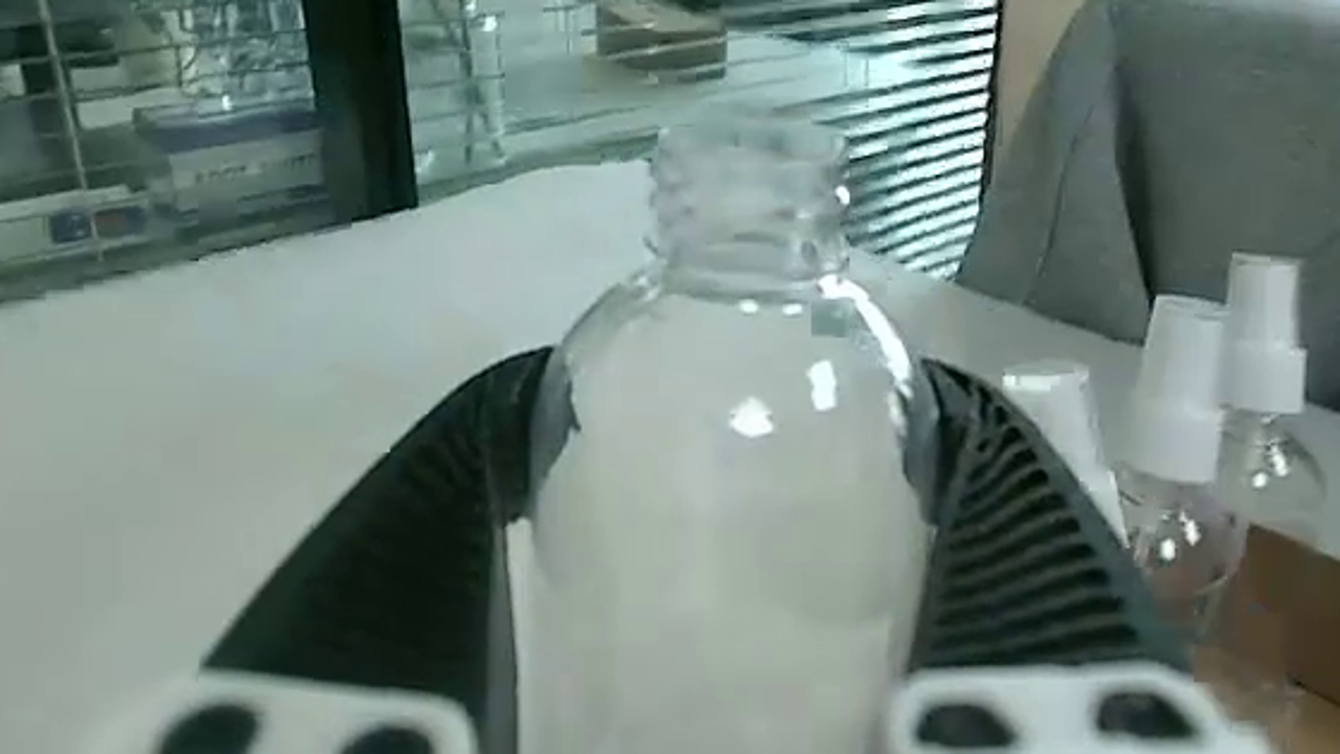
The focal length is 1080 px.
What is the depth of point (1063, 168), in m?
0.596
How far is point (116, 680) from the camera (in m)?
0.344
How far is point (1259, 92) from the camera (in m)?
0.503
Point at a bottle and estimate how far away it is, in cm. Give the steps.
Position in the image: (738, 412)
Edges: (534, 448), (931, 475)
Size in pixels = √((931 − 534)² + (475 − 448)²) = 398 px
True size ≈ 4.4 cm
Distance from the camera = focal length × true size / size in pixels = 1080 × 4.4 / 398 = 11.9 cm
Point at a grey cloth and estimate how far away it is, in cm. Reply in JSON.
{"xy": [1209, 116], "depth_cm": 52.6}
